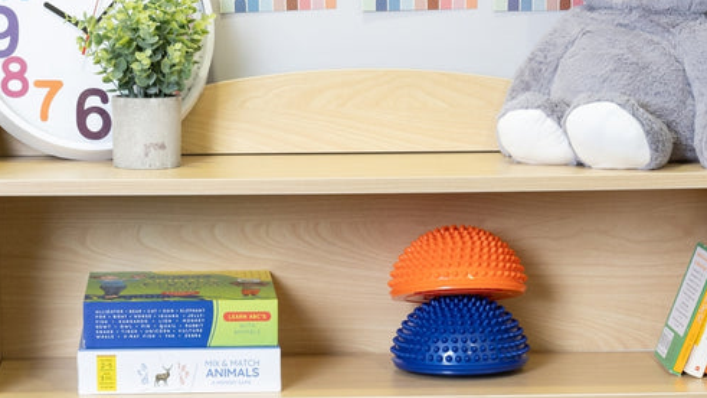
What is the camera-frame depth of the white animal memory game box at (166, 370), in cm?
200.6
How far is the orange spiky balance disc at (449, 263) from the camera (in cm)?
207.6
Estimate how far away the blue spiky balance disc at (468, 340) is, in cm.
205.9
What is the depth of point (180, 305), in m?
2.004
